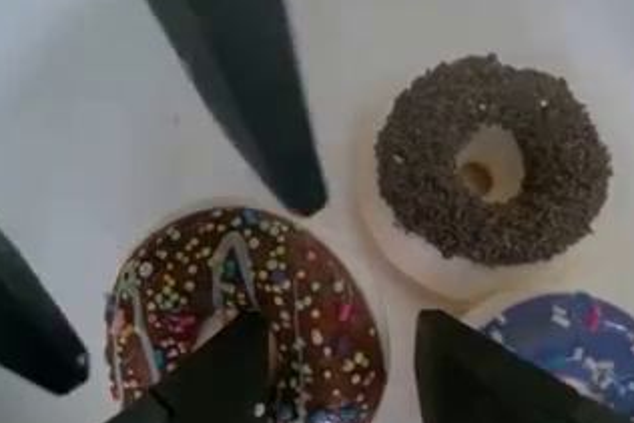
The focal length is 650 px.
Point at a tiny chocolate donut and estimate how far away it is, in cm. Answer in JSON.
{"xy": [474, 95], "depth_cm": 12.4}
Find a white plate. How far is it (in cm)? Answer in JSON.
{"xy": [25, 69], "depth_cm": 13.3}
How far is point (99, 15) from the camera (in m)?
0.138
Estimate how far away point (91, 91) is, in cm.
13.8
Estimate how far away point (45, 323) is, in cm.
6.8
